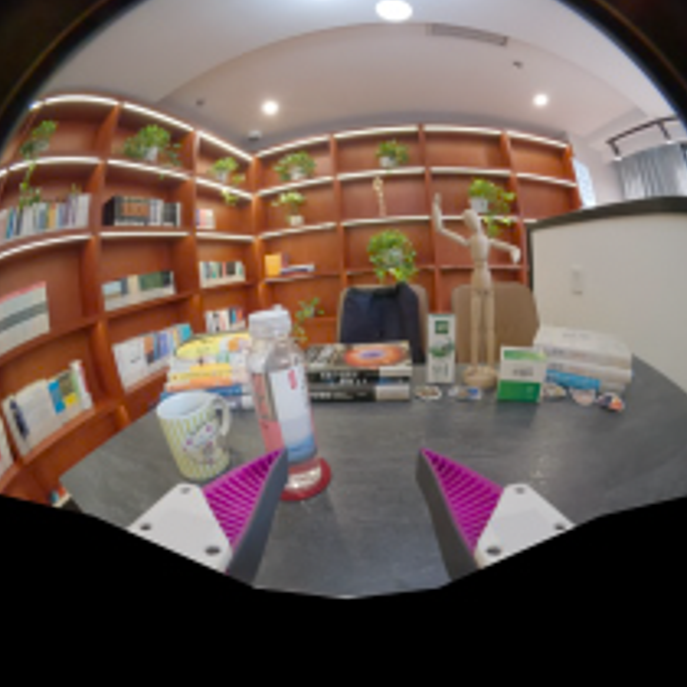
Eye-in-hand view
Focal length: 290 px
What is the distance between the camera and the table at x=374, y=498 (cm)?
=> I'd say 26.9 cm.
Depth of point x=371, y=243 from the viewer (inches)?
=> I'd estimate 86.0 in.
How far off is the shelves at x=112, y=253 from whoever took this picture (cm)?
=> Looks like 120.2 cm.
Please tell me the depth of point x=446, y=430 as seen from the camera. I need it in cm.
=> Its depth is about 37.8 cm.
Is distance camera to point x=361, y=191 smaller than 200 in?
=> Yes.
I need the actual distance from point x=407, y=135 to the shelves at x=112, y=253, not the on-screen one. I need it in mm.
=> Estimated: 2522 mm.
